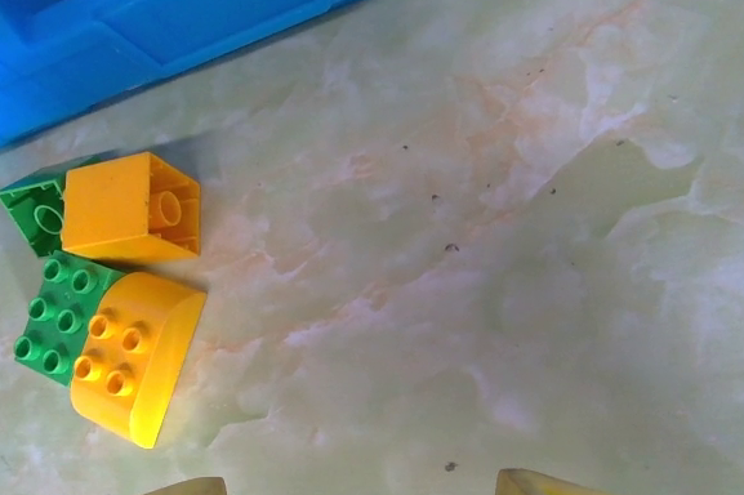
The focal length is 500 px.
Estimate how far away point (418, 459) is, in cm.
16.4
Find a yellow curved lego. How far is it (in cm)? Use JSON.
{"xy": [136, 352], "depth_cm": 17.9}
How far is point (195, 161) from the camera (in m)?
0.211
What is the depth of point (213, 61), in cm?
21.6
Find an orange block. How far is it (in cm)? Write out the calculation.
Pixel: (129, 208)
Opposite edges: (130, 155), (130, 261)
Size in pixels = 261 − 155 = 106 px
True size ≈ 3.9 cm
Depth = focal length × true size / size in pixels = 500 × 3.9 / 106 = 18.4 cm
